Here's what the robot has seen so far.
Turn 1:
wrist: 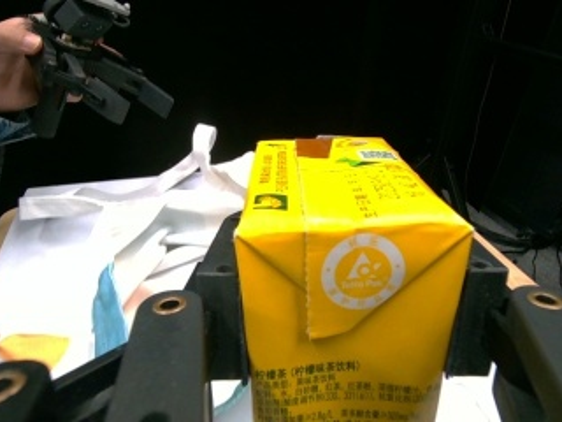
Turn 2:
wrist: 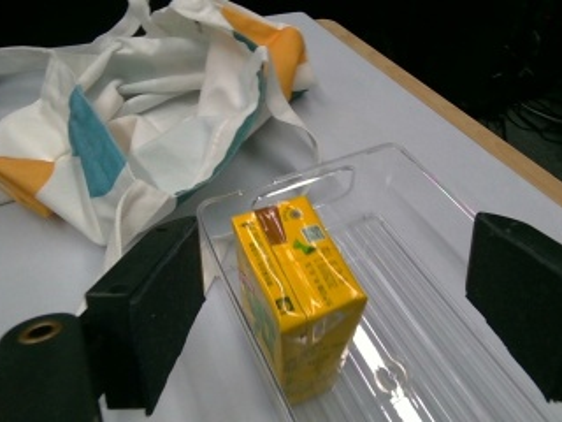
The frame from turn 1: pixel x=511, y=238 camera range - 151.5 cm
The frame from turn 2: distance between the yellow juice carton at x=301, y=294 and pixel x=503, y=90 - 181.8 cm
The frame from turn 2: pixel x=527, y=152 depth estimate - 150.1 cm
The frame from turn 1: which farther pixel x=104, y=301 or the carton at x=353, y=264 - pixel x=104, y=301
